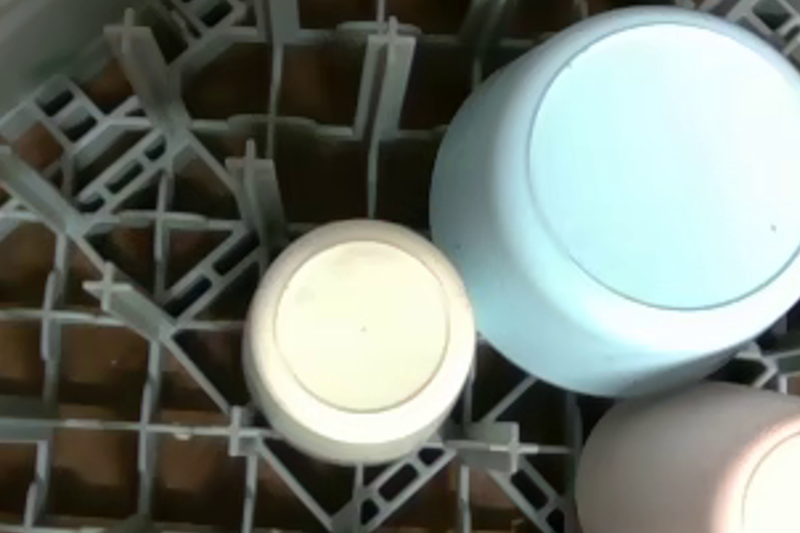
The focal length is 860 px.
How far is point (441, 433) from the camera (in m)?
0.305
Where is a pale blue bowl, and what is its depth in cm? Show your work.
Location: (637, 176)
Opposite edges: (544, 46), (731, 351)
Size in the image = sqrt((731 - 544)^2 + (351 - 46)^2) = 358 px
Actual size ≈ 9.8 cm
Distance = focal length * actual size / size in the image = 860 * 9.8 / 358 = 23.5 cm
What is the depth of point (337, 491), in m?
0.312
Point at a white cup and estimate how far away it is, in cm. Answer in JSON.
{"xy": [743, 481], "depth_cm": 22.0}
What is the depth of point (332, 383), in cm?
21.8
